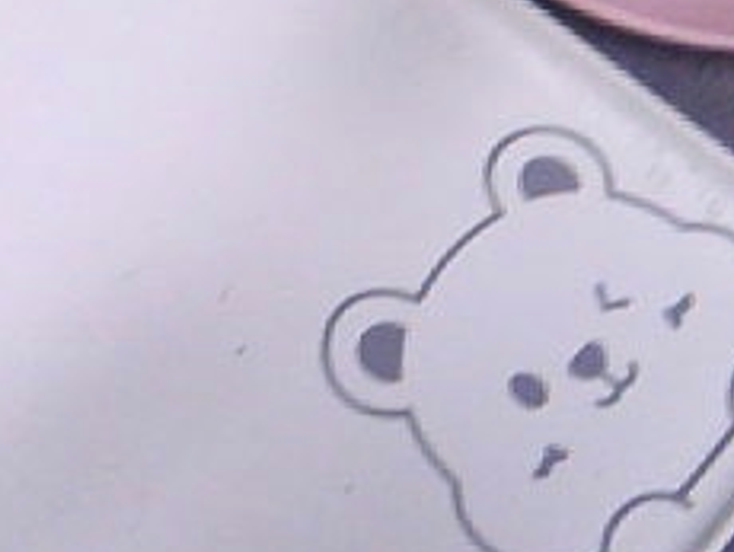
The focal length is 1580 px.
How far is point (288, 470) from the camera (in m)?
0.400
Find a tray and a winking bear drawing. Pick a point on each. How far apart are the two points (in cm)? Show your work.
Tray: pixel (311, 358), depth ≈ 41.4 cm
Winking bear drawing: pixel (566, 358), depth ≈ 41.7 cm
Difference in the image plane ≈ 6.7 cm
Depth difference = 41.7 - 41.4 = 0.3 cm
Total distance = √(difference in the image plane² + depth difference²) = √(6.7² + 0.3²) = 6.7 cm
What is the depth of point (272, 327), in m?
0.417
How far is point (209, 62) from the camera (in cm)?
45.1
